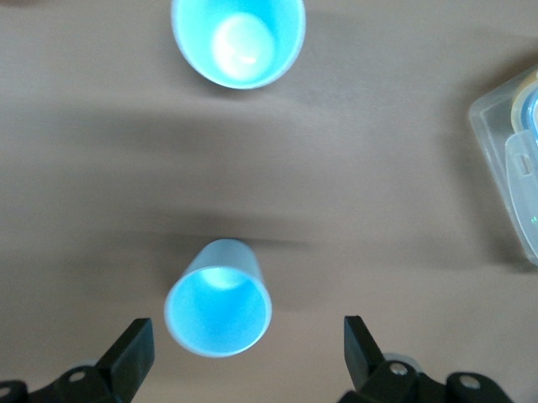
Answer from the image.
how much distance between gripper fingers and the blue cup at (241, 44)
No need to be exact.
21 centimetres
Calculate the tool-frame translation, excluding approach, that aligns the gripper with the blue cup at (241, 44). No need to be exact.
left: 1 centimetre, then up: 18 centimetres
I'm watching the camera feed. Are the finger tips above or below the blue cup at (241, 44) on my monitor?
below
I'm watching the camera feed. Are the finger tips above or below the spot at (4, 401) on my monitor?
above
